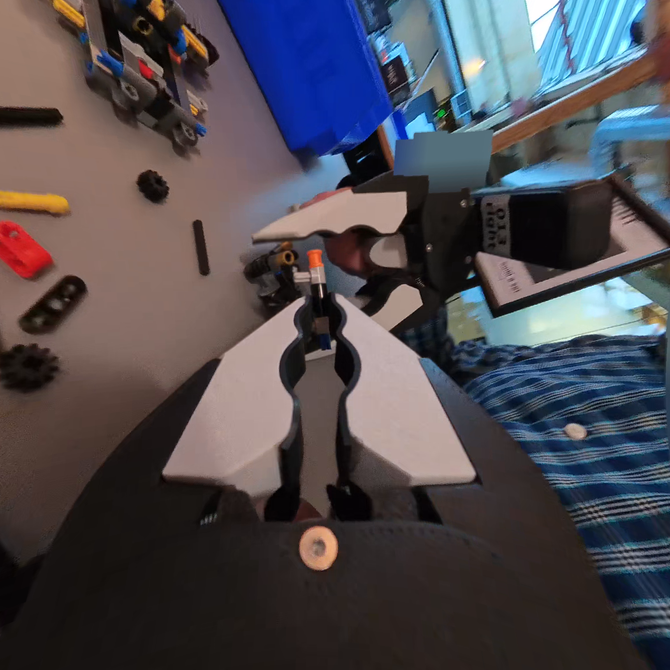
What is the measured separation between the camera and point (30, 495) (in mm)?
81

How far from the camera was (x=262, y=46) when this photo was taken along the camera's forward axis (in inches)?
11.19

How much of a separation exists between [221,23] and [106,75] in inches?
8.47

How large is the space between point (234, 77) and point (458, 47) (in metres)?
6.757

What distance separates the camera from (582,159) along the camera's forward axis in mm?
4641

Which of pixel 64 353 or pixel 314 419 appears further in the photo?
pixel 314 419

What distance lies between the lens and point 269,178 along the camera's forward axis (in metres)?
0.268

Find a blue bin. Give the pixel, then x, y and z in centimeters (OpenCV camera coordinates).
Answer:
(298, 50), at (-3.3, -25.8, 27.8)

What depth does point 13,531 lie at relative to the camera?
0.251 ft

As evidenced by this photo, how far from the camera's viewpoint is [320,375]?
0.250 meters

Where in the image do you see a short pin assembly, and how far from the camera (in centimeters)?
(315, 276), 14.7 centimeters

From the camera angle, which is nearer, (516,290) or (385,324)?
(385,324)

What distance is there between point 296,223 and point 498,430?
14.3 cm

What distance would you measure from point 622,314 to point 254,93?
16.197 feet

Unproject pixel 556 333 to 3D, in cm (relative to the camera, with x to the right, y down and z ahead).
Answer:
(260.6, -2.4, 383.8)

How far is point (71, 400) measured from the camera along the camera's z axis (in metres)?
0.095

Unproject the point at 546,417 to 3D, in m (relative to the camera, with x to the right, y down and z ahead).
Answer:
(0.172, 0.068, 0.267)

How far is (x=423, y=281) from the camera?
232 mm

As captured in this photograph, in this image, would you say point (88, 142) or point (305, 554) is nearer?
point (305, 554)
